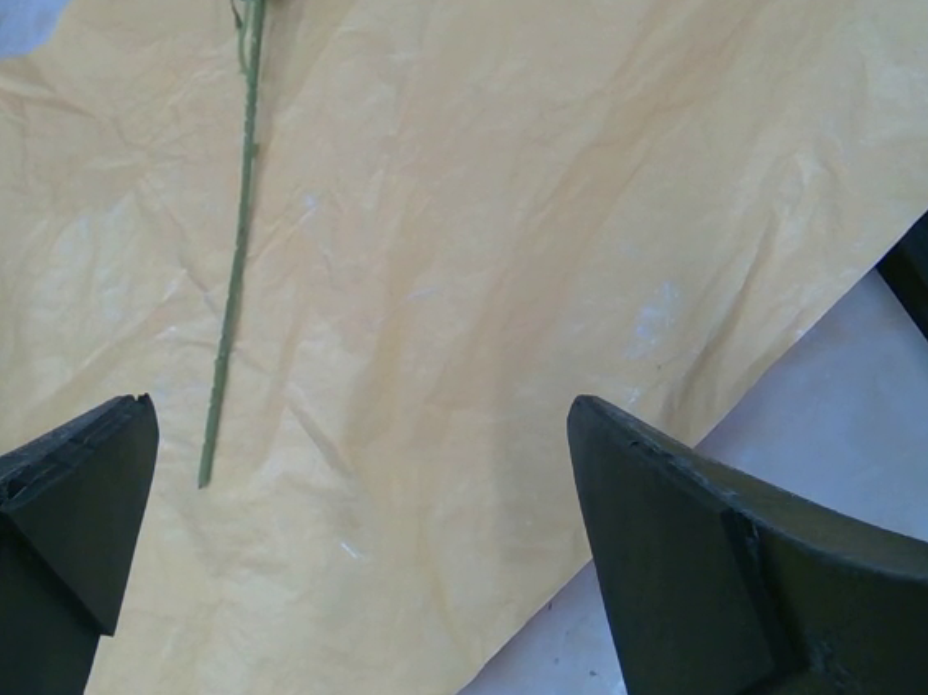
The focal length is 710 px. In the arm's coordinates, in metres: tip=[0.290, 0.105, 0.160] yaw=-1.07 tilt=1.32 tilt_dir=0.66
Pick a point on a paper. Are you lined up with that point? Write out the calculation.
Paper: at (618, 127)
Spot straight below the gripper: (545, 492)
Gap right in the picture ≈ 0.043 m
Gap up in the picture ≈ 0.141 m
Picture right, in the arm's axes = (cos(yaw), sin(yaw)) = (cos(-1.07), sin(-1.07)) = (0.480, -0.877)
Picture up, in the arm's axes = (-sin(yaw), cos(yaw)) = (0.877, 0.480)
Move = gap right × picture right + gap up × picture up = 0.043 × (0.480, -0.877) + 0.141 × (0.877, 0.480) = (0.144, 0.030) m
Target = tip + move = (0.290, 0.105) + (0.144, 0.030) = (0.434, 0.135) m
Distance to move = √(0.144² + 0.030²) = 0.147 m
Lined up (within 0.02 m)? 0.147 ≥ 0.02, so no
